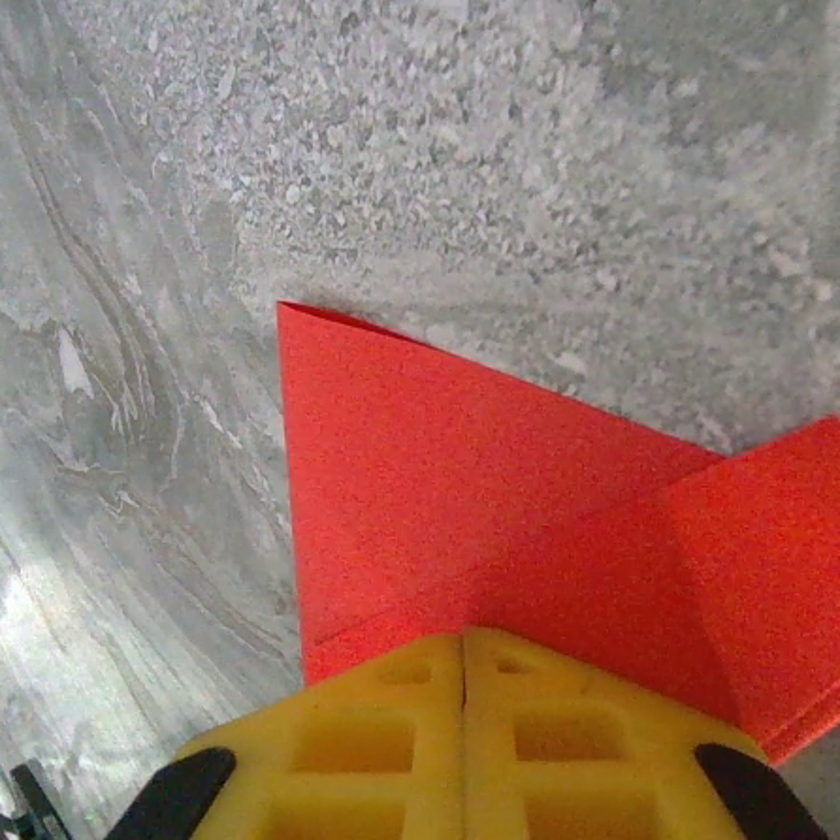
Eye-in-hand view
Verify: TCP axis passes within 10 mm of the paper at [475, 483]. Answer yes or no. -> no
